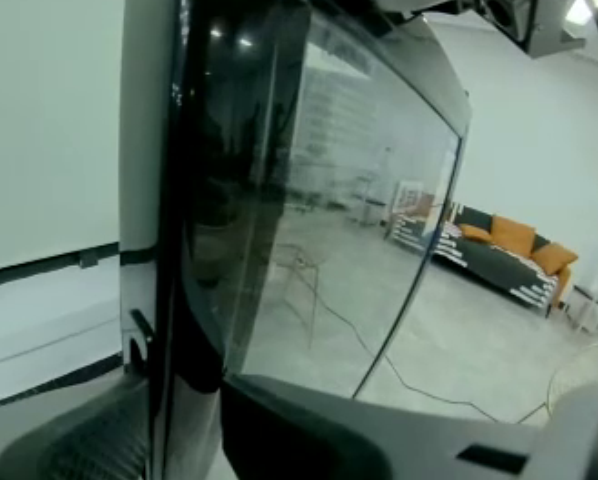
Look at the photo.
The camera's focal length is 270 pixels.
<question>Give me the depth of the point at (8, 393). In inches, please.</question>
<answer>19</answer>
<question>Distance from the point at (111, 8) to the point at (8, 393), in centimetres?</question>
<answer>137</answer>
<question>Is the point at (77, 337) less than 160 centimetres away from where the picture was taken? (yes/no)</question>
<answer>yes</answer>
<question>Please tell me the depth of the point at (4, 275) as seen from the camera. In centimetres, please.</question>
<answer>59</answer>
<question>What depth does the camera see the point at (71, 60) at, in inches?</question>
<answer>21</answer>
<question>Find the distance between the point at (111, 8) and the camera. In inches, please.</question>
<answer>23</answer>
